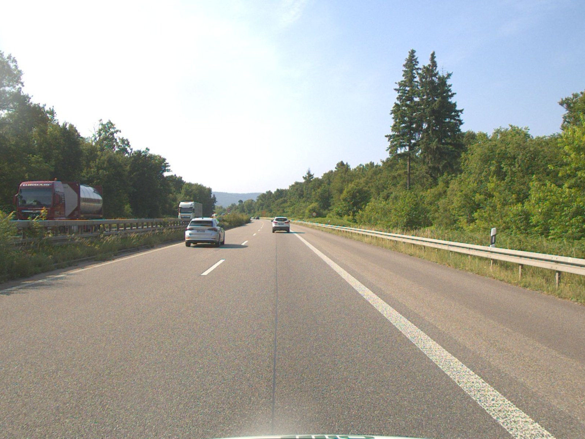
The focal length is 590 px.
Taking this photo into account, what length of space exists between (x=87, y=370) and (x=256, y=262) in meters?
14.9

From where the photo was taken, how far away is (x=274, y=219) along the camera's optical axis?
196 ft

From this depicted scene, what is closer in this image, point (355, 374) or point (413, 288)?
point (355, 374)

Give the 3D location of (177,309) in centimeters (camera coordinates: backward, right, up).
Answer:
(-1007, -196, -145)

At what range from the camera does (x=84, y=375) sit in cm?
584

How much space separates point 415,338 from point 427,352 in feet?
2.87

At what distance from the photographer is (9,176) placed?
70.6 meters

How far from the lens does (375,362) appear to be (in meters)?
6.43

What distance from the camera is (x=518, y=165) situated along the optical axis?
169 ft

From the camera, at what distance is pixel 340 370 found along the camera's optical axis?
6162 mm

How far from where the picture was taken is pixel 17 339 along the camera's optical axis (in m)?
7.53

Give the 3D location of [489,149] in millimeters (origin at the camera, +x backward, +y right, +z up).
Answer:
(-52711, 17601, 5930)

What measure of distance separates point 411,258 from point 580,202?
256 inches

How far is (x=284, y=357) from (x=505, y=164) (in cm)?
4904

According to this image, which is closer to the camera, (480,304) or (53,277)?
(480,304)

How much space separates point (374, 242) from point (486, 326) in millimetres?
26710

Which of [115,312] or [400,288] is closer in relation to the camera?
[115,312]

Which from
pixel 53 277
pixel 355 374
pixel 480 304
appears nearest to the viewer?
pixel 355 374

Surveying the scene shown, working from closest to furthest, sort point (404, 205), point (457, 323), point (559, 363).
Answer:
point (559, 363) → point (457, 323) → point (404, 205)

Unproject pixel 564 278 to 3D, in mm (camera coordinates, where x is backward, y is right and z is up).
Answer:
(-14442, 6677, -1390)

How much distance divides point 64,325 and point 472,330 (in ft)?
19.4

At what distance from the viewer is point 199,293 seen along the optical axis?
39.8ft

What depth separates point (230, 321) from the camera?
350 inches
